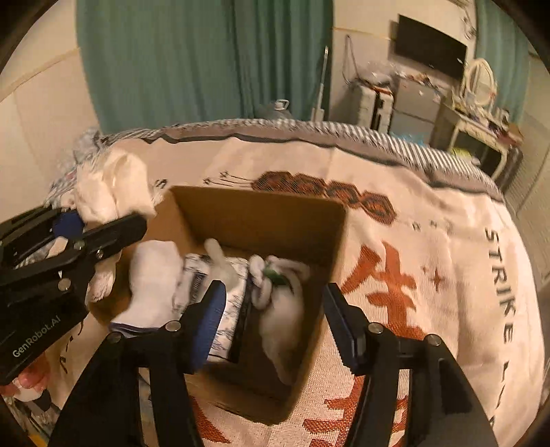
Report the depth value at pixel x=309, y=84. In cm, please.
169 cm
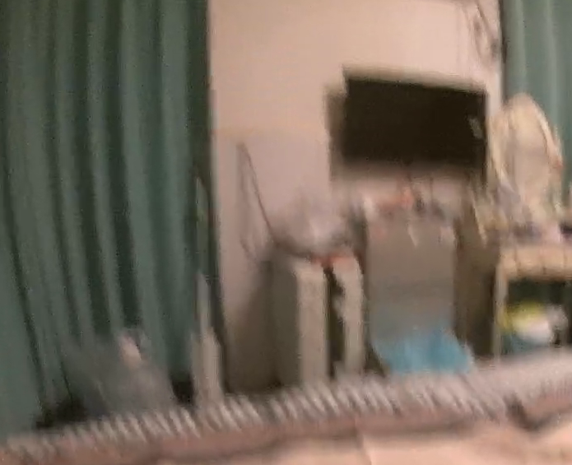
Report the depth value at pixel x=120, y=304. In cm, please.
223 cm
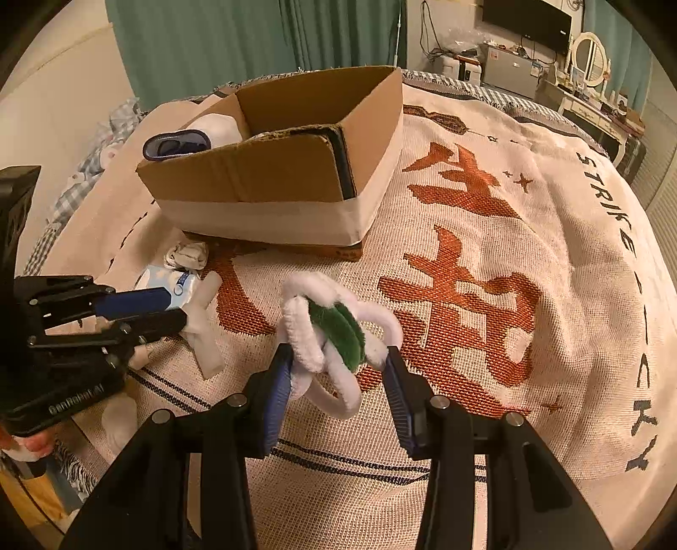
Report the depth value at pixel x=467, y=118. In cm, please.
35 cm
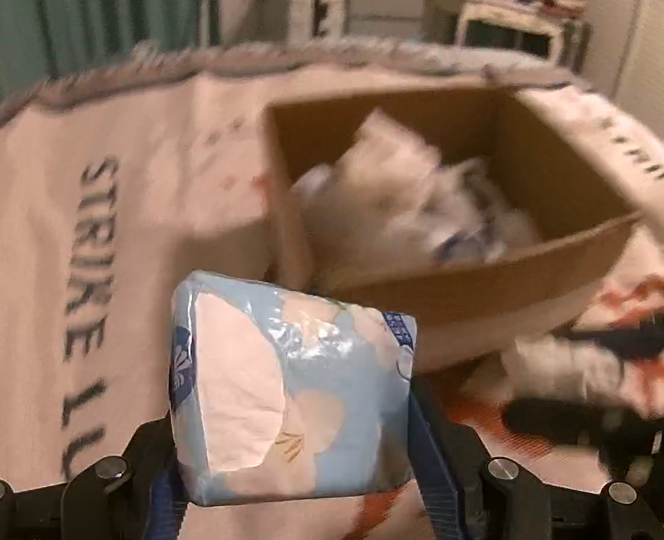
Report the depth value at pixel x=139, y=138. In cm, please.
43 cm
